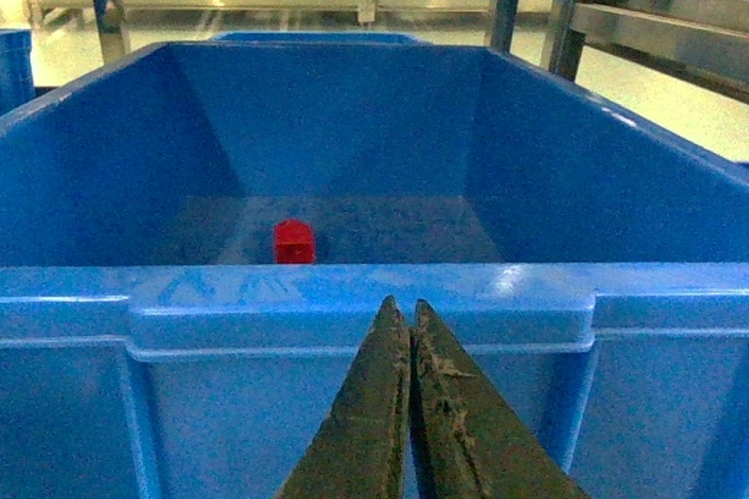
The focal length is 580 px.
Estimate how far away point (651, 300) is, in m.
0.16
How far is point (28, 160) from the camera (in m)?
0.30
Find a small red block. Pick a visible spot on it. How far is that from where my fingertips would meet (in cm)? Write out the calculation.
Where the fingertips would meet: at (402, 314), depth: about 10.1 cm
Small red block: at (295, 243), depth: about 47.1 cm
Forward = object depth - fingertip depth = 47.1 - 10.1 = 37.0 cm
Right of the fingertips: about -5.5 cm
Down from the fingertips: about 2.6 cm
Distance = sqrt(forward^2 + right^2 + down^2) = sqrt(37.0^2 + (-5.5)^2 + 2.6^2) = 37.5 cm
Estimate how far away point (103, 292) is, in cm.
15.1
